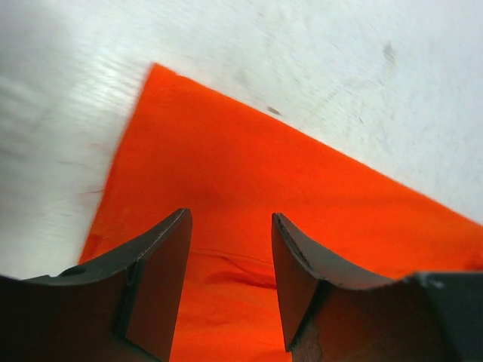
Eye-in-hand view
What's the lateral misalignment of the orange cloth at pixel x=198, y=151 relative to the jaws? Something like 26 mm left.
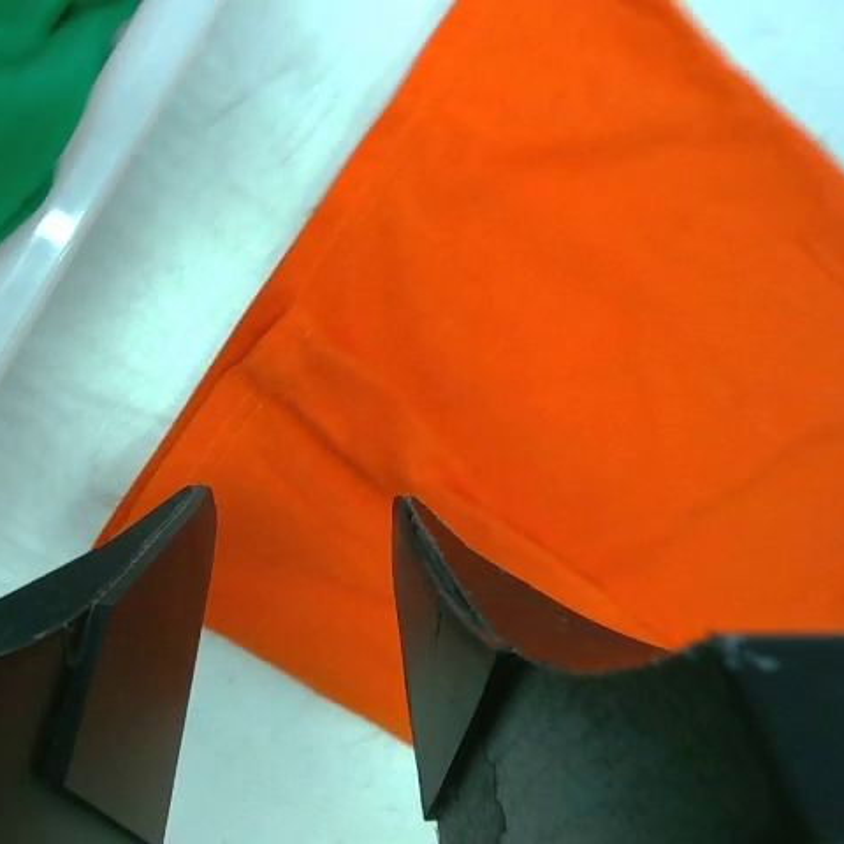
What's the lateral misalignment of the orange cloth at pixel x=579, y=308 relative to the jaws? Something like 110 mm right.
